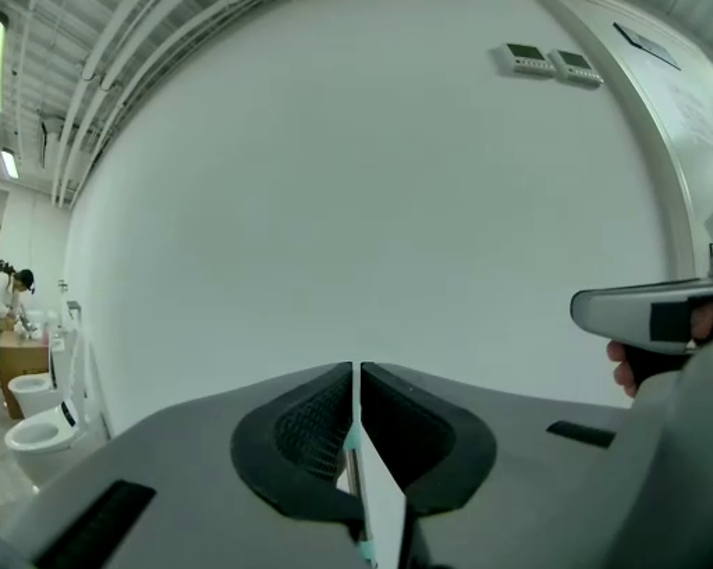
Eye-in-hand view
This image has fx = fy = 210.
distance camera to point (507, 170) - 22.2 cm
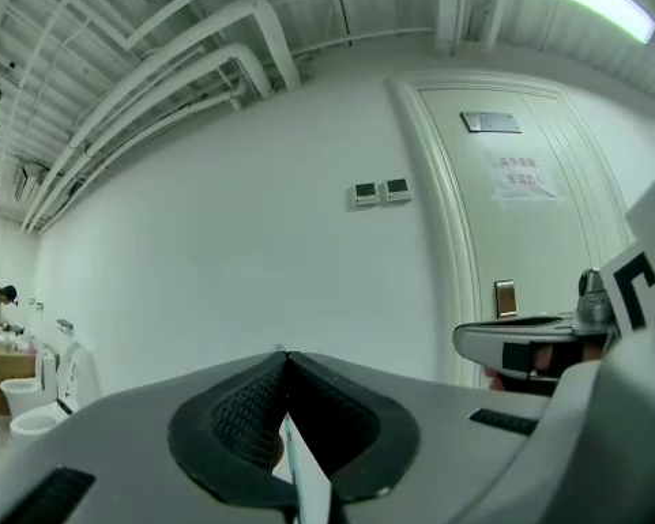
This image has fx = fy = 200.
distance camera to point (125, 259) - 98.6 cm
